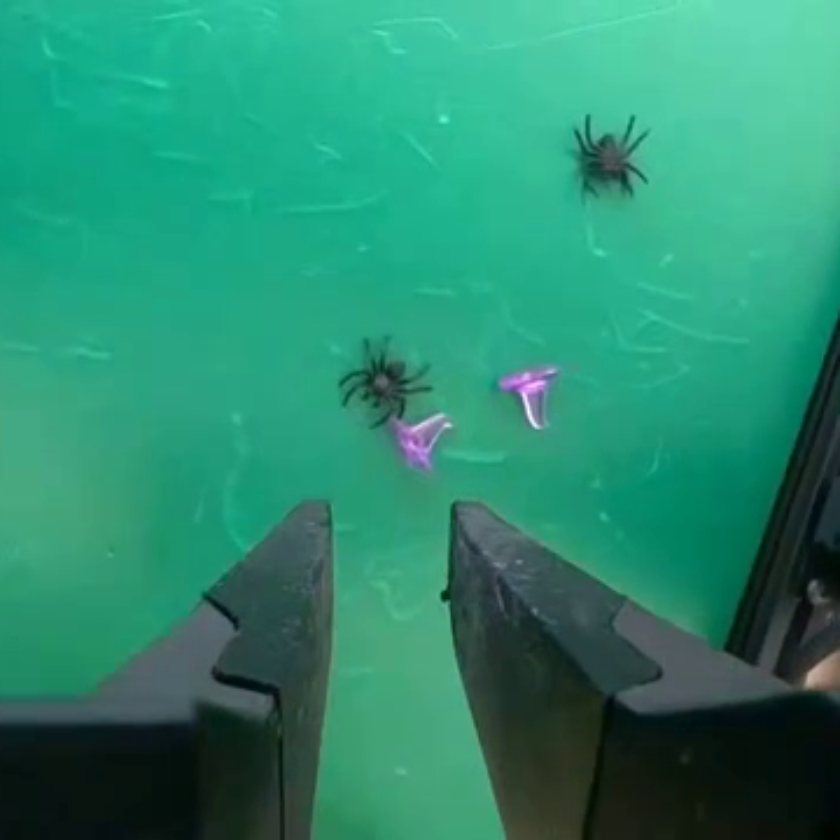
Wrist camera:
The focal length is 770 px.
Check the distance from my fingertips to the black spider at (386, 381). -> My estimate: 17.2 cm.
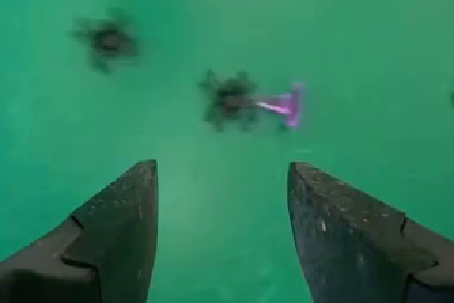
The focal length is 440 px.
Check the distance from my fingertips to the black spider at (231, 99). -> My estimate: 11.9 cm.
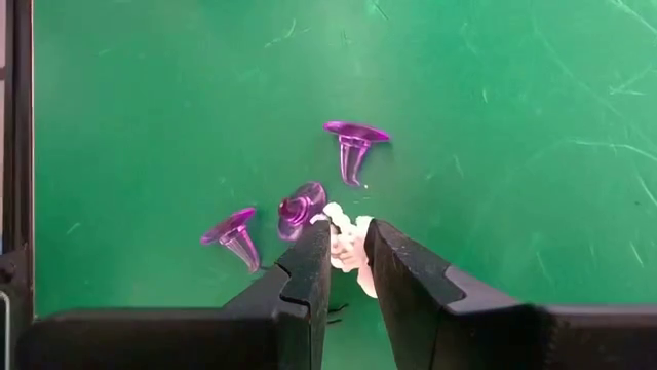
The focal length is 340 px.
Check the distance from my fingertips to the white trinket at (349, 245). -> My estimate: 0.3 cm.
